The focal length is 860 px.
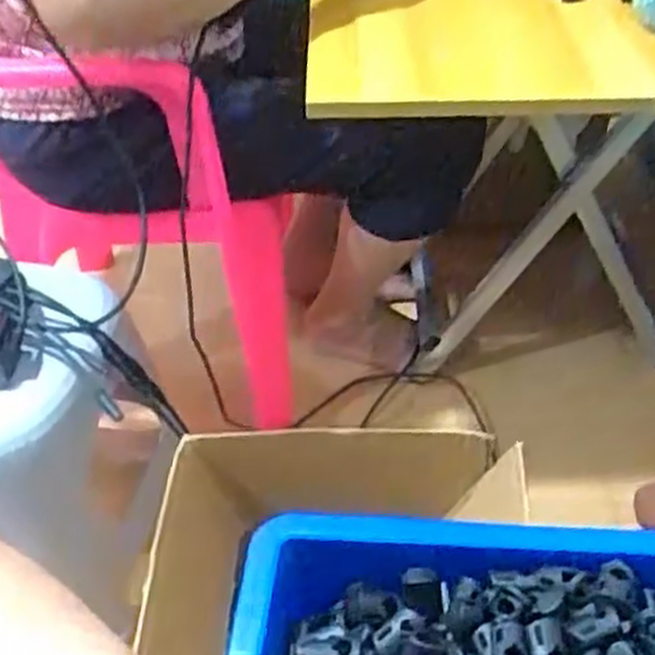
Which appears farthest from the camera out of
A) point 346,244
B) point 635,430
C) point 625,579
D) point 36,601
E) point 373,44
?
point 635,430

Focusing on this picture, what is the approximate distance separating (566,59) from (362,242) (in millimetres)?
318

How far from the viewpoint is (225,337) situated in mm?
1224

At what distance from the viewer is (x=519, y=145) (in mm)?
1232

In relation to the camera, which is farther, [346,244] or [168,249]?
[168,249]

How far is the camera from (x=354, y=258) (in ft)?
3.544

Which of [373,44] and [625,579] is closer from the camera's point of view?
[625,579]

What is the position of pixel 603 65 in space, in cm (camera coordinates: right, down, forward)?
(33.0, -31.3, 101.1)

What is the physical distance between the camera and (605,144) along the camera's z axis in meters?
0.911

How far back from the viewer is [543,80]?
3.333 ft

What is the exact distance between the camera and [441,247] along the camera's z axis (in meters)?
1.408

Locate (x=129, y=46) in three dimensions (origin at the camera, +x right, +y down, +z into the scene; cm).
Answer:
(-17.3, -24.7, 77.0)

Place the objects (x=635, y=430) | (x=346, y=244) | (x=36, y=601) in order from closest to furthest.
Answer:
(x=36, y=601)
(x=346, y=244)
(x=635, y=430)

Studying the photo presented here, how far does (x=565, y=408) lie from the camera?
1.228 m

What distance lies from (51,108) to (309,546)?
65.6 cm

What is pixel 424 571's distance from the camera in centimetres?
33.0

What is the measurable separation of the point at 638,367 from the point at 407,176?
0.488 metres

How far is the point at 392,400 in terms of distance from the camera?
118.3cm

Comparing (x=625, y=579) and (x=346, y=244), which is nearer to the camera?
(x=625, y=579)

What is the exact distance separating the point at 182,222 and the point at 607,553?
26.70 inches

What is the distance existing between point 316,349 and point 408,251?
267 mm

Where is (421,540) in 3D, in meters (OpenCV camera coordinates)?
(0.037, 0.083, 0.329)

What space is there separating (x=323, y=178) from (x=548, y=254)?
0.388 meters
